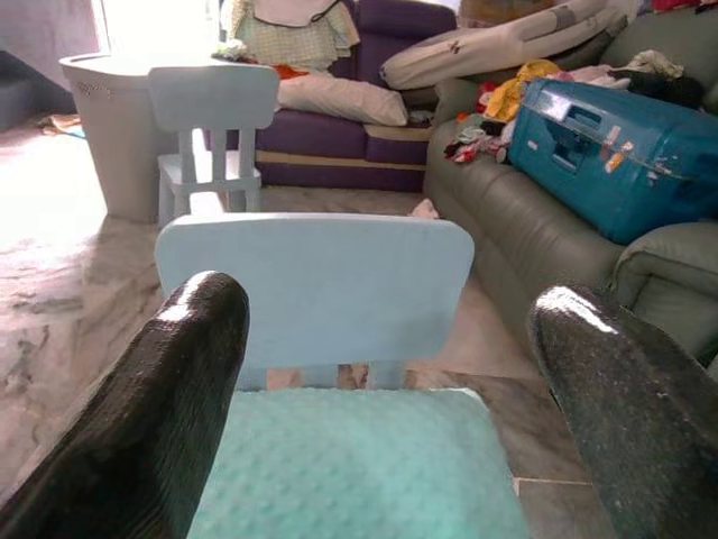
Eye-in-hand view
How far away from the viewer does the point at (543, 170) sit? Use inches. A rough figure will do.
52 in
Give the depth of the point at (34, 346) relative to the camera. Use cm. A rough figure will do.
123 cm
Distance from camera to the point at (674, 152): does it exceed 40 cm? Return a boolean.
true
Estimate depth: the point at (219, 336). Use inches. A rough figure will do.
3 in
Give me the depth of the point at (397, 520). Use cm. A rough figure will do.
44 cm
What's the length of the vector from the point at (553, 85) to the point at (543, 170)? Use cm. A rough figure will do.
25 cm
